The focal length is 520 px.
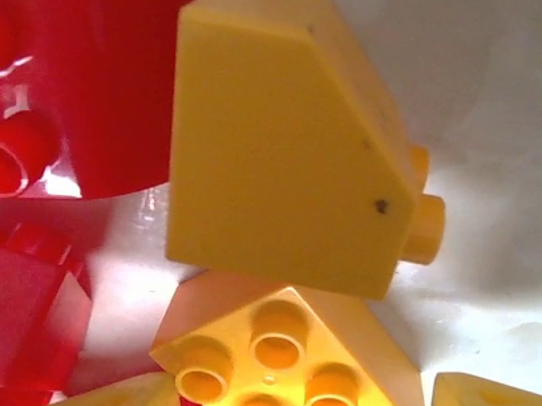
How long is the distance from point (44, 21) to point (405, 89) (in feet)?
0.17

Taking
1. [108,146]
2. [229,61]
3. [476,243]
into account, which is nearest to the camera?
[229,61]

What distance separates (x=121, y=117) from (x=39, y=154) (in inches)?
0.49

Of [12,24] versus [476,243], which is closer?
[12,24]

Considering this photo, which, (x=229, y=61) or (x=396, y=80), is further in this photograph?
(x=396, y=80)

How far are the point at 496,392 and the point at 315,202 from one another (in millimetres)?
46

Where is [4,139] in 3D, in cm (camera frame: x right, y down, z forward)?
(-3.6, -0.8, 7.2)

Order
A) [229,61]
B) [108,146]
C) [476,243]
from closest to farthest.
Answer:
[229,61], [108,146], [476,243]

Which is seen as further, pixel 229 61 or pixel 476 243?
pixel 476 243

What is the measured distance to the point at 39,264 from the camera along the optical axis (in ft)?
0.28

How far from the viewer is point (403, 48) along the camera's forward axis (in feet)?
0.26

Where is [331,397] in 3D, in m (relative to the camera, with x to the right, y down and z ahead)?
(0.010, 0.032, 0.086)

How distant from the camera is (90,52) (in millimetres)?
70

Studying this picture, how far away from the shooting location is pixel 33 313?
82 mm

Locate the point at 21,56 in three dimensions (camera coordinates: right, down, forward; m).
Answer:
(-0.032, -0.019, 0.070)

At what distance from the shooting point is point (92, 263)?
0.11m

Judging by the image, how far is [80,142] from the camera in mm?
75

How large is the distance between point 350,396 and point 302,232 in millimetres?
39

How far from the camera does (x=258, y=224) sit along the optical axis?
62 millimetres

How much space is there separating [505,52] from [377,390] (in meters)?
0.06

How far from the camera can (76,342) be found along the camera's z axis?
11.4 centimetres

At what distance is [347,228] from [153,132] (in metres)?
0.04

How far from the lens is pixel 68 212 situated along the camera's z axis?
0.10 meters
